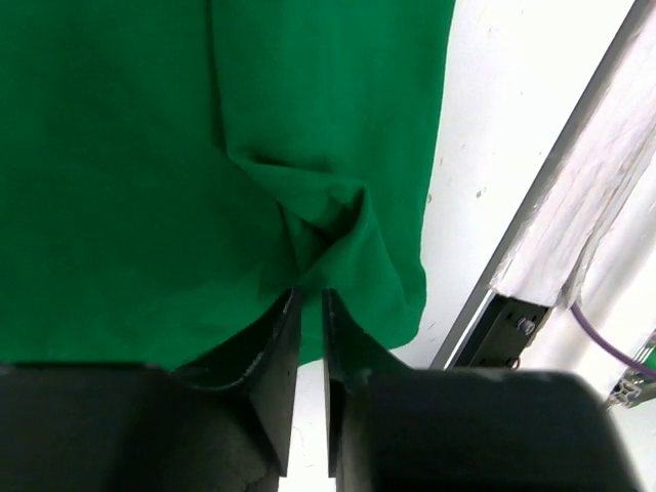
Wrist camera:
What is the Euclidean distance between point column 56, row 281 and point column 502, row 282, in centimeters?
~24.9 cm

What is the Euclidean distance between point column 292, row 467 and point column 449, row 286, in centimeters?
~14.9 cm

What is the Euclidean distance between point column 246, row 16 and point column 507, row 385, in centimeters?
~11.9 cm

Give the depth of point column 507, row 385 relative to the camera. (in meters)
~0.032 m

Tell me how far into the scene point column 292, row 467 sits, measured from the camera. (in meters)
~0.249 m

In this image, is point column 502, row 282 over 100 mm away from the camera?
Yes

